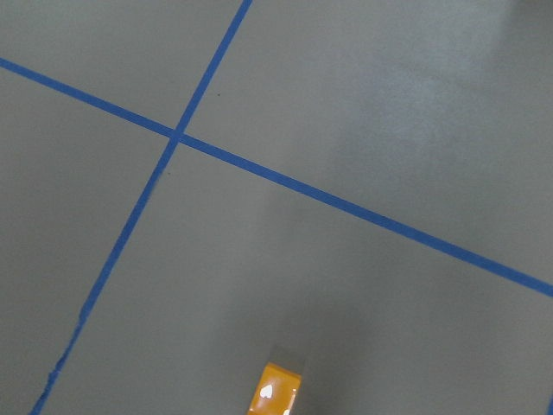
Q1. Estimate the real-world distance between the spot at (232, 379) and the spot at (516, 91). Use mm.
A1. 376

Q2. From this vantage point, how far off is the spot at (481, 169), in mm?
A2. 368

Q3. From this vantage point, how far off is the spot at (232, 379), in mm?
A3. 355

